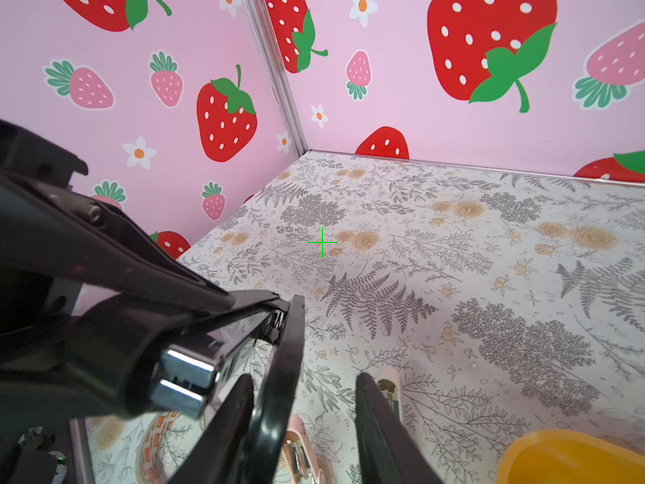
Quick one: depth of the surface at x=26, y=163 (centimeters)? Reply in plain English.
The surface at x=26, y=163 sits about 8.9 centimeters away.

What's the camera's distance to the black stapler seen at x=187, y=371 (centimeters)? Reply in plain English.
I'd estimate 8.2 centimeters.

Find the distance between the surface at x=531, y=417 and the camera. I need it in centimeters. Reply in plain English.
About 25.9 centimeters from the camera.

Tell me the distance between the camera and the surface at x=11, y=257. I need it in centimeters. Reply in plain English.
It's 6.8 centimeters away.

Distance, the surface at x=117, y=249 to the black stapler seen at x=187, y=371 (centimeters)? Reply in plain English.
roughly 4.2 centimeters

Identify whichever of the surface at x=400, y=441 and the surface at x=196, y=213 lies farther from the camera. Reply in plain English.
The surface at x=196, y=213 is the farther one.

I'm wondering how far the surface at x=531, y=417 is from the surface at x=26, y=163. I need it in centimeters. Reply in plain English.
Around 38.1 centimeters, point to point.

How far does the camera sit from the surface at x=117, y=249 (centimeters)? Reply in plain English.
Its depth is about 8.2 centimeters.

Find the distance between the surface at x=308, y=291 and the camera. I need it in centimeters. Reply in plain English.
About 43.3 centimeters from the camera.

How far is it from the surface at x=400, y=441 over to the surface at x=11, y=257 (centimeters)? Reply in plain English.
Looks like 11.0 centimeters.

